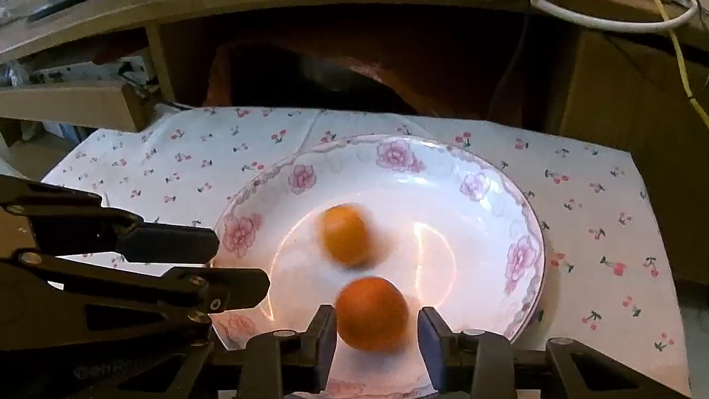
How wide is the small orange located at [346, 238] where the fingers would close on it? 2.7 centimeters
Can you tell me whether the white floral plate or the small brown round fruit located at [370, 307] is closer to the camera? the small brown round fruit
What's the distance to the small orange located at [346, 238] from the camera position? 22.2 centimeters
